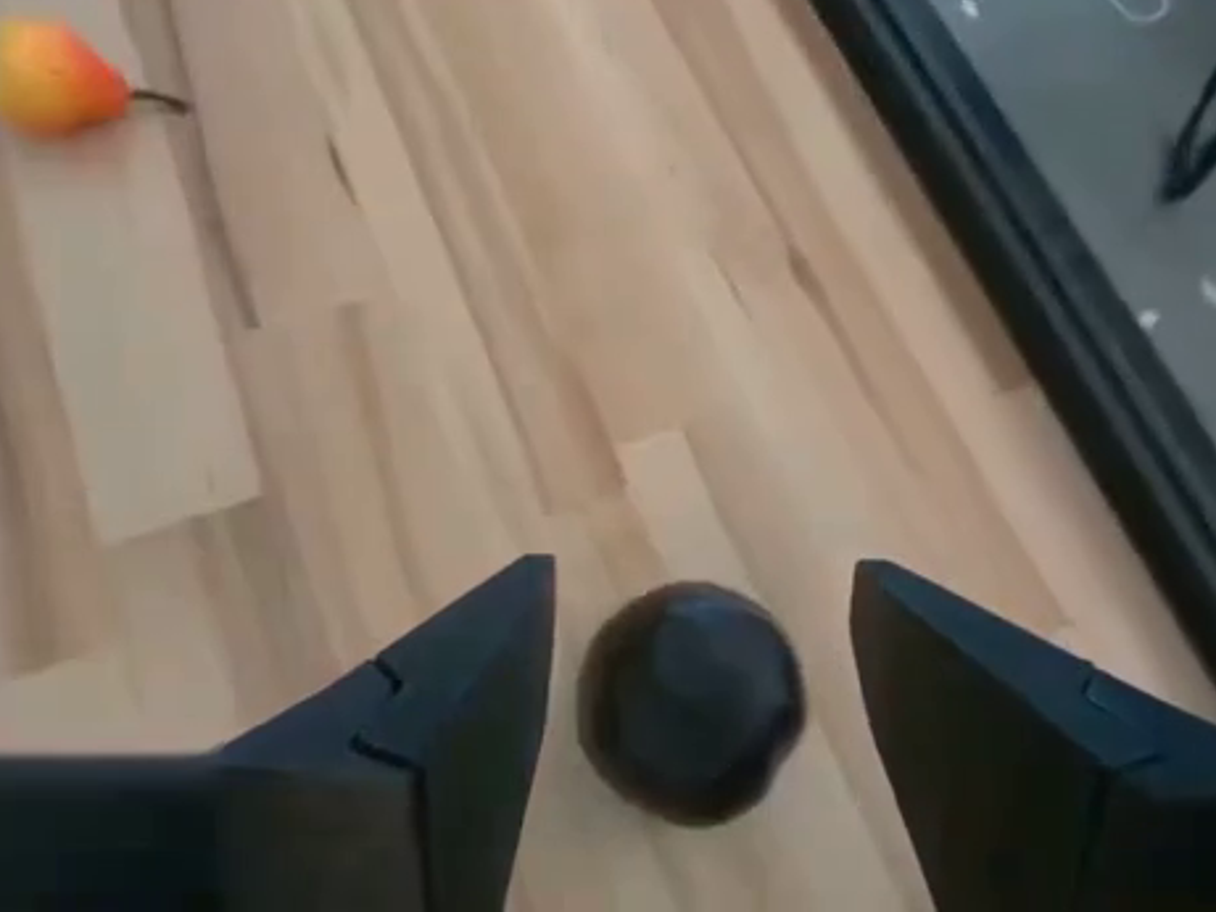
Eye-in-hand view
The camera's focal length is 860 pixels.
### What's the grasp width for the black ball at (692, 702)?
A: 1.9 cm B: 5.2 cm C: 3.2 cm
B

